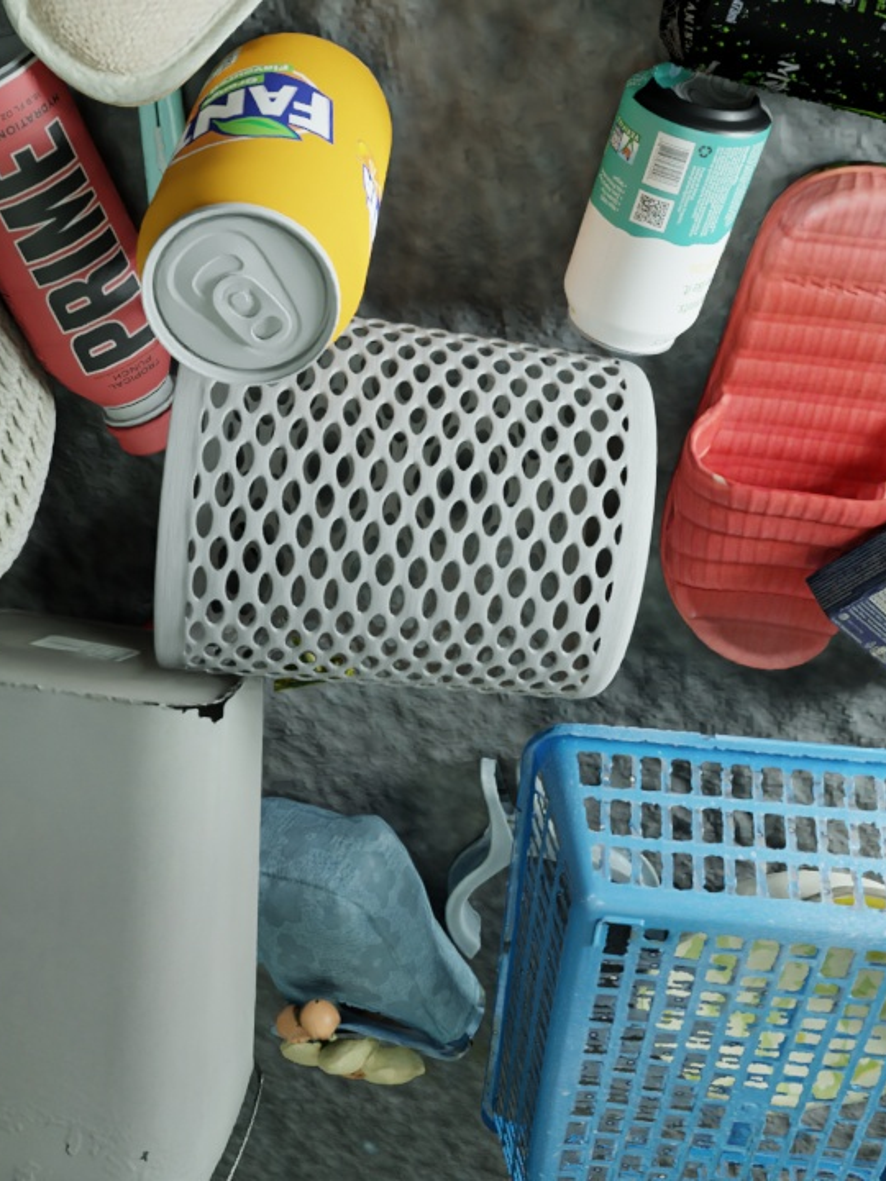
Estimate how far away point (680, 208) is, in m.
0.551
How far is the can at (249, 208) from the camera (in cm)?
55.0
